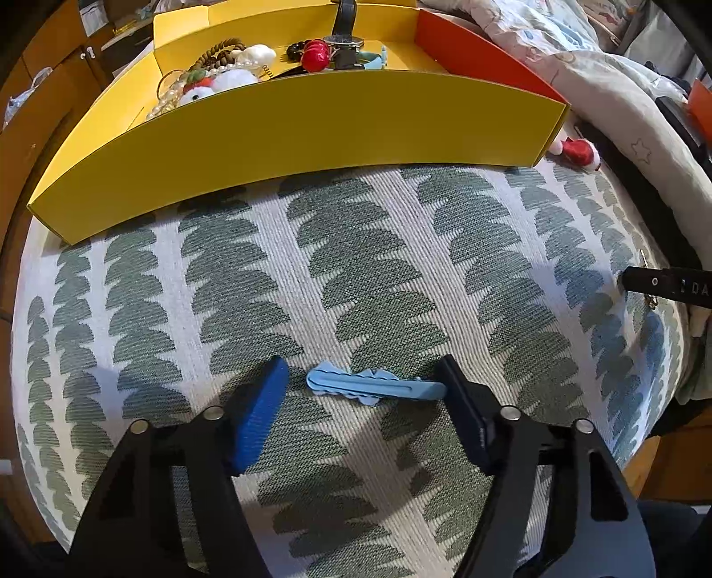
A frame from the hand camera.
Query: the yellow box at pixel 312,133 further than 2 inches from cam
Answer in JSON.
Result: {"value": true}
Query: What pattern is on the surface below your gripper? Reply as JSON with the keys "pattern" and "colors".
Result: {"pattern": "rows of jagged, leaf-like shapes", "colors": ["green", "white"]}
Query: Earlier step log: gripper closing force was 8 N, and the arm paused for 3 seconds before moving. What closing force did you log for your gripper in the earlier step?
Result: The logged closing force was 8 N.
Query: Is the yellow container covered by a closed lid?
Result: No, it's open.
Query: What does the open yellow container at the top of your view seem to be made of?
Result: Cardboard or stiff paper
